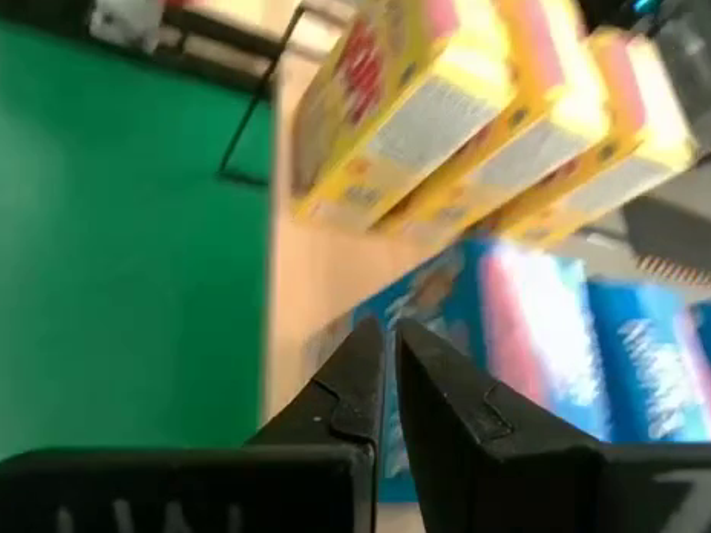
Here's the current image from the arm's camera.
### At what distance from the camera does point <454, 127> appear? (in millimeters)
192

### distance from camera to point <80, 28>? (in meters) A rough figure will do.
0.39

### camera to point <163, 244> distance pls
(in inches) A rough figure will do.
15

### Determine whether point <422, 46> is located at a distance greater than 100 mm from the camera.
Yes

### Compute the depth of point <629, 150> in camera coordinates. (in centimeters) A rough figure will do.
22

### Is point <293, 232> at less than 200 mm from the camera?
No

